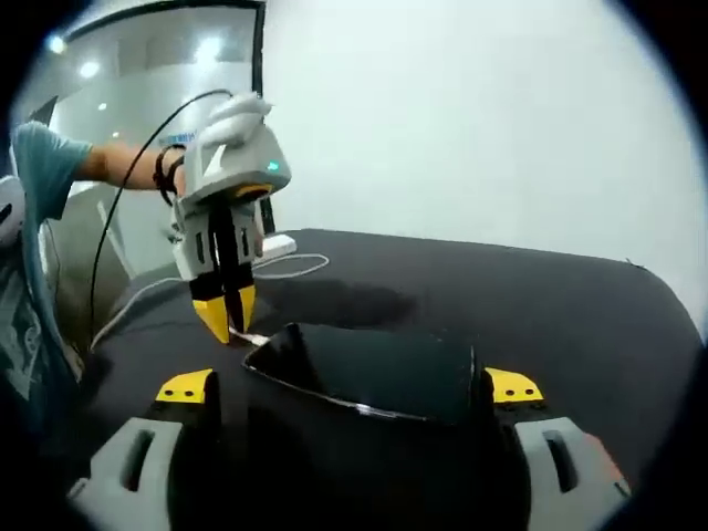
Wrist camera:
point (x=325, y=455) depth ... 8 cm
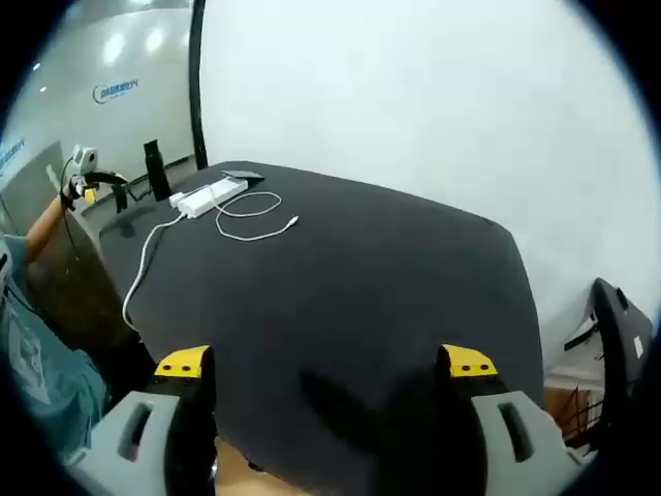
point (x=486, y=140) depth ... 41 cm
